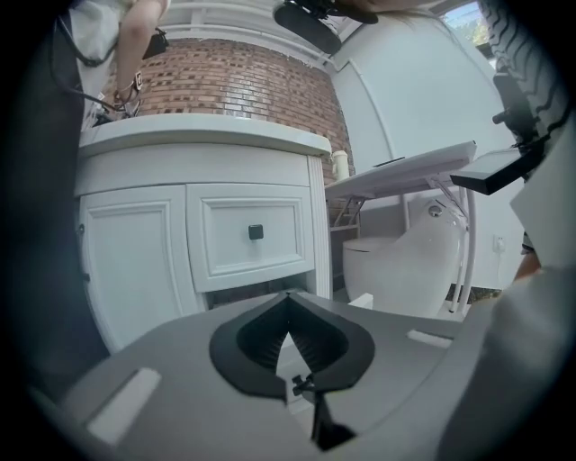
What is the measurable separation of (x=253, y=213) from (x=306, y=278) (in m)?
0.26

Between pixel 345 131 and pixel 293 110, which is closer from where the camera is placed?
pixel 293 110

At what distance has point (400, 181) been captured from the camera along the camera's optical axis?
458 mm

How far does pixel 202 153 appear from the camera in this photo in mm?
238

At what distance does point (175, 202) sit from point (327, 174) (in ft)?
3.35

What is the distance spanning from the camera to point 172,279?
20.9 cm

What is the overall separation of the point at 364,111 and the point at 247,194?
4.749 ft

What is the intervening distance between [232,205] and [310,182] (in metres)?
0.21

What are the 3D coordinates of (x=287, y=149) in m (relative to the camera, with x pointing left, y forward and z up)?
(0.003, 0.318, 0.204)

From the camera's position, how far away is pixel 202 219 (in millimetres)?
242

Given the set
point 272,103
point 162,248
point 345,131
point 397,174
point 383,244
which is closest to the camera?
point 162,248

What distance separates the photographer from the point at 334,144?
106.2 centimetres

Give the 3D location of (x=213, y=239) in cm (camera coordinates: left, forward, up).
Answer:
(15.0, 25.2, -2.1)

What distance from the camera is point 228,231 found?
0.27 m

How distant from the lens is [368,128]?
0.95 metres

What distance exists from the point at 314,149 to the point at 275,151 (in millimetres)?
107

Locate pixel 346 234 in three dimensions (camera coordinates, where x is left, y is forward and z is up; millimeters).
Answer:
(-425, 962, -43)

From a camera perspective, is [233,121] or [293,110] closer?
[233,121]

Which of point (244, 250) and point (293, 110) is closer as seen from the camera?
point (244, 250)

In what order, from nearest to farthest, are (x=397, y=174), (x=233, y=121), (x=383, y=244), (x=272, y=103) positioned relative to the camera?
1. (x=233, y=121)
2. (x=397, y=174)
3. (x=383, y=244)
4. (x=272, y=103)

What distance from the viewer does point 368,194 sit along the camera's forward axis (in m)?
0.78

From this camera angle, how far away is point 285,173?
0.33 m

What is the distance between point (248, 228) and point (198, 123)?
24.0cm
